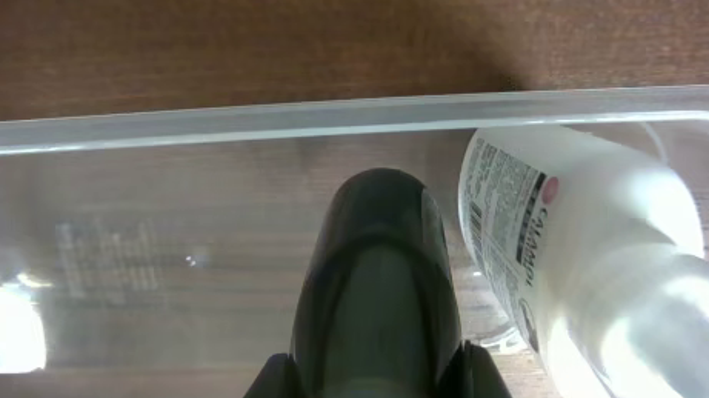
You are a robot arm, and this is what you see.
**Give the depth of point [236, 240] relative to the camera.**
Roughly 21.1 centimeters.

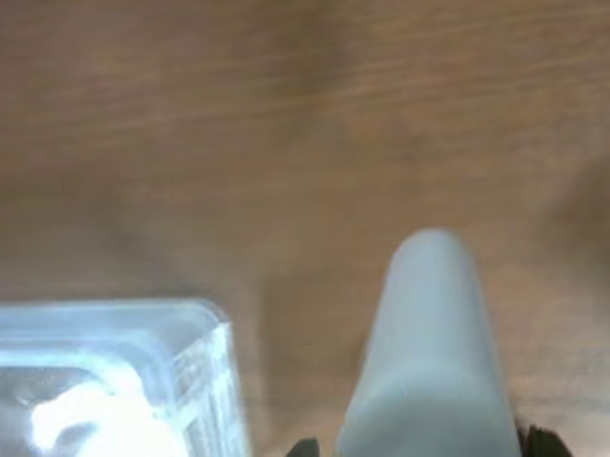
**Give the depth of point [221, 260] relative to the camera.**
Roughly 32.9 centimeters.

